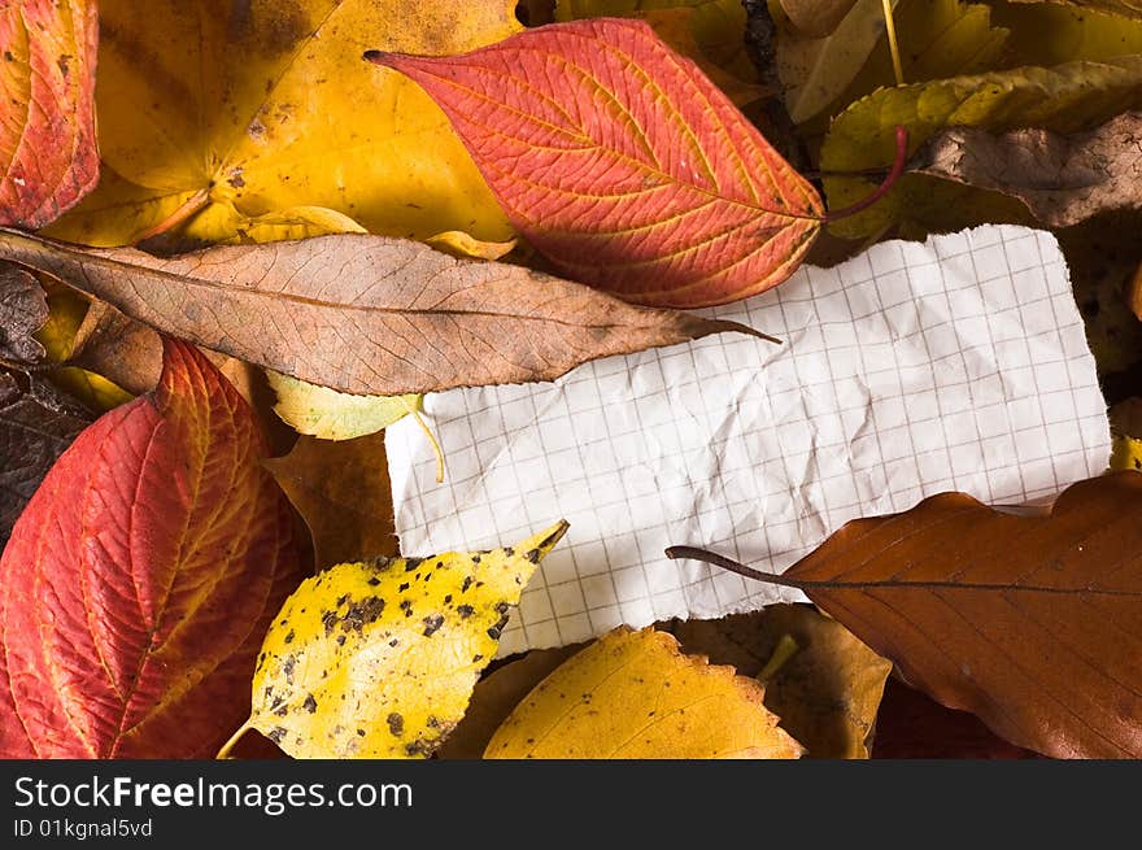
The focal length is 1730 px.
Question: How far off is the large red leaf with yellow veins at (623, 162) from whoever took this picture? Round it.
Answer: about 0.25 m

Question: Estimate the real-world distance between the white grid paper note at (765, 434) and the yellow leaf at (387, 649). Round it.
Answer: about 0.07 m

Question: Estimate depth: the white grid paper note. Round it.
Answer: about 0.26 m

Question: Need depth of the yellow leaf at (387, 649) from the camera. Round it.
Answer: about 0.25 m

Question: what is distance of the point at (993, 410) to the camera
Round it.
Answer: about 0.26 m

Question: camera to the point at (918, 726) distance pls
Round it.
Answer: about 0.28 m

Question: What is the depth value of the point at (448, 77)? Round it.
Answer: about 0.25 m

Question: Tell me how far into the scene the point at (716, 376) sits, measured from the camera. Round it.
Answer: about 0.26 m

